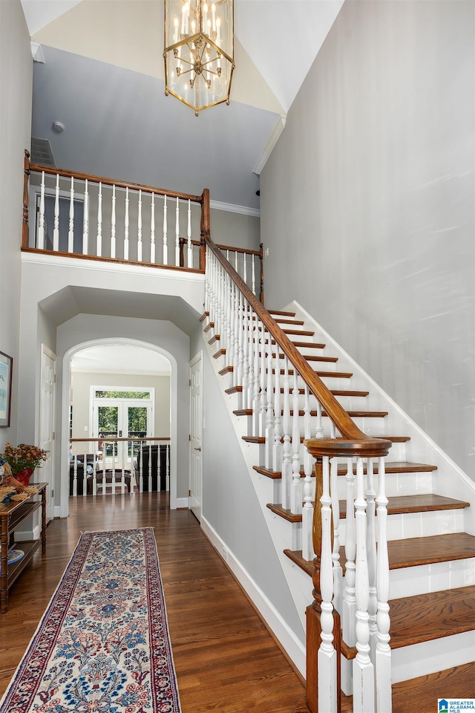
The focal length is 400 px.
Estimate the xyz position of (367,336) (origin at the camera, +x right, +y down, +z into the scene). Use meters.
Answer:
(1.13, -0.17, 3.51)

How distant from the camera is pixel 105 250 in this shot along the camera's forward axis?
21.4 ft

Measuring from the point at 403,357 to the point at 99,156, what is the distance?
523 cm

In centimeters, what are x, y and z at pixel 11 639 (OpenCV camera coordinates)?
(-130, 163, 232)

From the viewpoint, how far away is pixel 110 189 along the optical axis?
651 centimetres

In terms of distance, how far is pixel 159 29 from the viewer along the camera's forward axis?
4.89 meters

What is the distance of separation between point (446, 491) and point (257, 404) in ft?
4.31

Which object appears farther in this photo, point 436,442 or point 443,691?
point 436,442

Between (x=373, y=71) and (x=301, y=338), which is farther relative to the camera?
(x=301, y=338)

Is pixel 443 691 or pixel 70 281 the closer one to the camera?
pixel 443 691

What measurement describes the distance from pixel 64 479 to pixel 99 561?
1866 millimetres

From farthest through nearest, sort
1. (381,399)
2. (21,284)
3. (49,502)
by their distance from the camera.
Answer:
(49,502) > (21,284) > (381,399)

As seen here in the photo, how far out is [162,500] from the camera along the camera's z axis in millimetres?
6051

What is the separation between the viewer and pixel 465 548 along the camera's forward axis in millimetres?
2078

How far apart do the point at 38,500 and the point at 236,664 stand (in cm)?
264

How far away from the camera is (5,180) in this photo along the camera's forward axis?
10.9ft

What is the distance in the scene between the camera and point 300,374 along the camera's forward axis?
2.07 m

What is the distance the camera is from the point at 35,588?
118 inches

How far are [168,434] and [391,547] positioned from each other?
11.8 m

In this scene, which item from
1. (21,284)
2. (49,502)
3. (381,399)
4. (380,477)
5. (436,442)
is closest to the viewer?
(380,477)

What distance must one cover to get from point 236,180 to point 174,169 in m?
0.98

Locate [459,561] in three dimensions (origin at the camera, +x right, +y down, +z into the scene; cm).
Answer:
(113, 104, 204)

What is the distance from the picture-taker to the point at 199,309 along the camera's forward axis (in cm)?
460
